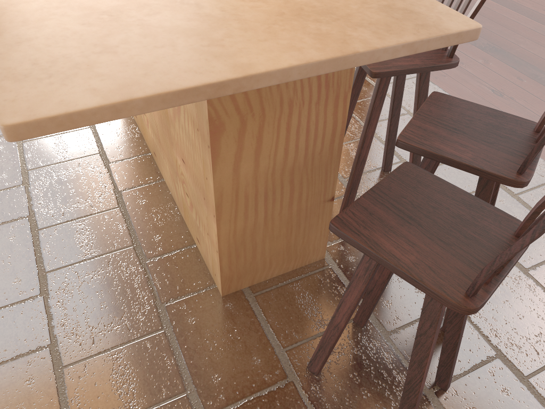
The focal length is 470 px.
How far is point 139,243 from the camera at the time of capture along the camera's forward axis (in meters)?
2.33

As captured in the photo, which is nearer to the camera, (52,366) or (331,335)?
(331,335)

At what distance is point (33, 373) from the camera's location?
183 cm

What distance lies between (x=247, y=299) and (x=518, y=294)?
124cm

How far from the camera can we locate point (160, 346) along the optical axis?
6.33 feet

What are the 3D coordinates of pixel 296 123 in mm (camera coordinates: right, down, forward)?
(85, -285, 1656)

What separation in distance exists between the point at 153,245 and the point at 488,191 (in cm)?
153

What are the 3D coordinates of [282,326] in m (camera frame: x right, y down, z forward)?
(0.04, 0.52, 2.01)

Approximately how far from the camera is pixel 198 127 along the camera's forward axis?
163 centimetres

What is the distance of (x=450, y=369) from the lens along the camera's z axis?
1720 mm

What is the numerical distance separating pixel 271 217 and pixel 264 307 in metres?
0.44

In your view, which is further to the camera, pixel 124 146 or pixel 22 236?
pixel 124 146

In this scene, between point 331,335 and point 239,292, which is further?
point 239,292

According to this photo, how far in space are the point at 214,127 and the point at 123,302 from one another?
101 centimetres

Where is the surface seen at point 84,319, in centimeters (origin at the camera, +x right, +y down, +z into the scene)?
(-80, 49, 202)

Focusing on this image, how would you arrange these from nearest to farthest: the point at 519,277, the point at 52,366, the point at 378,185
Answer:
the point at 378,185
the point at 52,366
the point at 519,277

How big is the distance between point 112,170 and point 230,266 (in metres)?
1.14

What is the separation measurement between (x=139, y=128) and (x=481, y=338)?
230cm

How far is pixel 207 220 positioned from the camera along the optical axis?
76.2 inches

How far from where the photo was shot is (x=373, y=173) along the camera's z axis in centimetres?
278

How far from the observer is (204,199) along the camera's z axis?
1876 mm

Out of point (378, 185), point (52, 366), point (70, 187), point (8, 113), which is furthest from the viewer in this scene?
point (70, 187)

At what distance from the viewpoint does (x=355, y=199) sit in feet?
8.58
